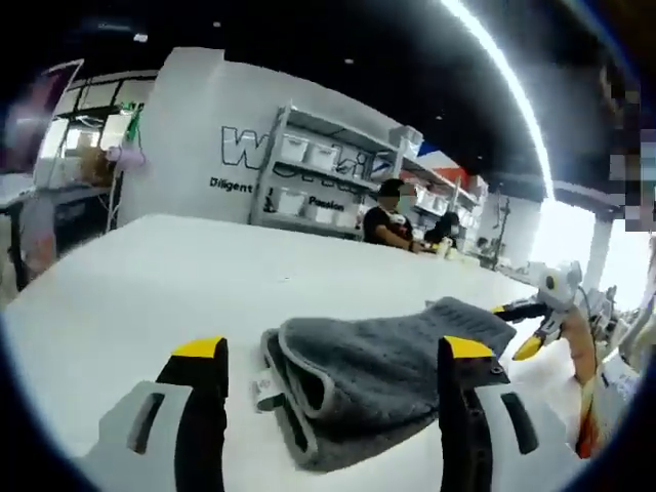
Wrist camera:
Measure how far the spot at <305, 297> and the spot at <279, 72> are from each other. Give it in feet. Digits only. 9.8
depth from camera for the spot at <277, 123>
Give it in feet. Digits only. 7.6
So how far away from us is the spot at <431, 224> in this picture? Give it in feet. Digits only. 13.2
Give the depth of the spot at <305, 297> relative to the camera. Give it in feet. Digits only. 1.2
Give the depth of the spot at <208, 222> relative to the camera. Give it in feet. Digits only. 2.5
